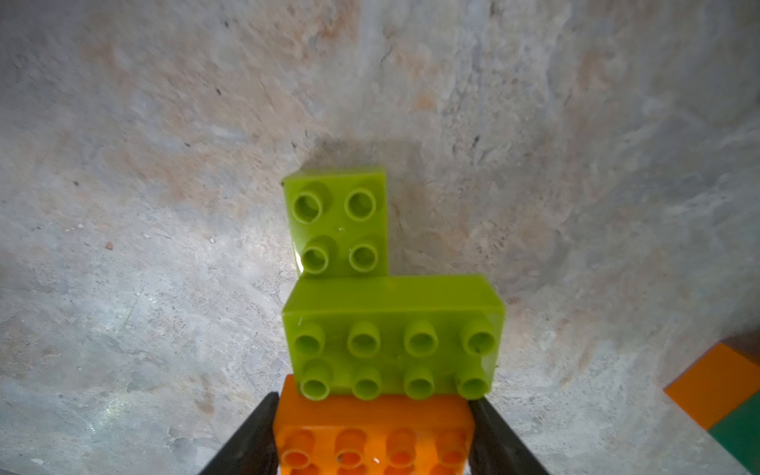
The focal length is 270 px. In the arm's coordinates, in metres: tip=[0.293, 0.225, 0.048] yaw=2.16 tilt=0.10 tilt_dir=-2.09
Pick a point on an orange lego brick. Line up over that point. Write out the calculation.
Orange lego brick: at (372, 436)
Where the gripper would land: (370, 402)
Offset right in the image: about 0.001 m
Offset up in the image: about 0.007 m (measured in the arm's xy plane; from this camera angle, the point appears below the landing spot)
Image right, in the arm's axes = (cos(yaw), sin(yaw)) = (cos(2.16), sin(2.16)) = (-0.556, 0.831)
Image up, in the arm's axes = (-sin(yaw), cos(yaw)) = (-0.831, -0.556)
Move = offset right * image right + offset up * image up = 0.001 * (-0.556, 0.831) + 0.007 * (-0.831, -0.556) = (-0.006, -0.003) m
Target = tip + move = (0.293, 0.225) + (-0.006, -0.003) = (0.287, 0.222) m
Distance to move = sqrt((-0.006)^2 + (-0.003)^2) = 0.007 m
Lined up already (within 0.02 m)? 0.007 < 0.02, so yes
